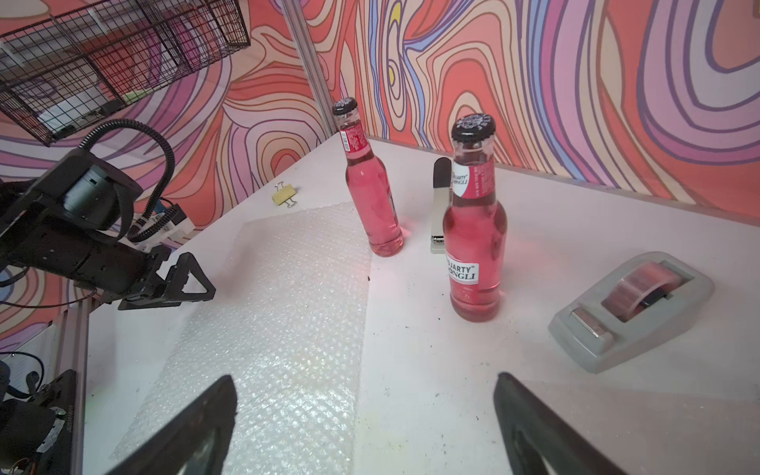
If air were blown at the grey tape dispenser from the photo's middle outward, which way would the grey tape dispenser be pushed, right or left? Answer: right
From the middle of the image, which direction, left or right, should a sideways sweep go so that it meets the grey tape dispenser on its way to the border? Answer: right
